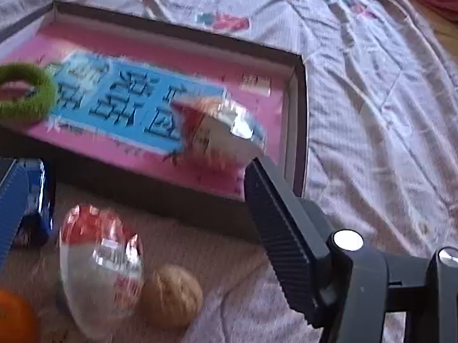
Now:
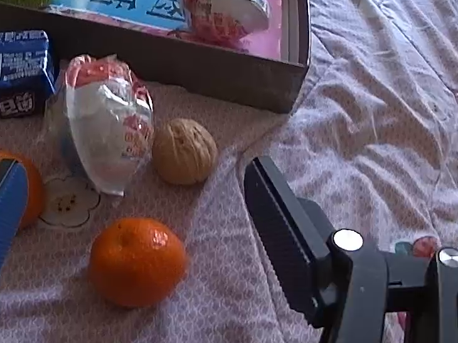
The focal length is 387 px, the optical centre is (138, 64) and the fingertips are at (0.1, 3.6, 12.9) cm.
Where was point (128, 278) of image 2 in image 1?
out of view
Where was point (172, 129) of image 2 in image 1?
[161, 280]
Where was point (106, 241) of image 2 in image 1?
out of view
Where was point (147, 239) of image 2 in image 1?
out of view
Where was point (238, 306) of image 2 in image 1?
out of view
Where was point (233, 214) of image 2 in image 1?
out of view
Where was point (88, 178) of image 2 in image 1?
[79, 327]
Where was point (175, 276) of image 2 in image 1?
out of view
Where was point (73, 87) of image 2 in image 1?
[67, 245]
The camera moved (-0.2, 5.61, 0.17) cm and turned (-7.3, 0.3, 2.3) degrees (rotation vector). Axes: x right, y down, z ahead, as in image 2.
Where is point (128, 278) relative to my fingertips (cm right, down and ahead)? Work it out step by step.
Match in image 1: out of view, so can't triangulate
Depth ≈ 13.3 cm
Right of the camera ≈ -0.4 cm
Down from the camera ≈ 8.3 cm
Offset = (right, down, depth) − fingertips = (-0.4, 8.3, 13.3) − (0.1, 3.6, 12.9) = (-0.5, 4.7, 0.4) cm
Between the fingers? no
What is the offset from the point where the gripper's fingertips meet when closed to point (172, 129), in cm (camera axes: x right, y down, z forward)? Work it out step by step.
Match in image 1: (161, 280)
Lens distortion: too large to triangulate
Depth ≈ 18.8 cm
Right of the camera = (x − centre x) × depth / focal length = (172 − 138) × 18.8 / 387 = 1.7 cm
Down from the camera = (y − centre y) × depth / focal length = (129 − 64) × 18.8 / 387 = 3.2 cm
Offset = (right, down, depth) − fingertips = (1.7, 3.2, 18.8) − (0.1, 3.6, 12.9) = (1.6, -0.4, 5.9) cm
Between the fingers? no
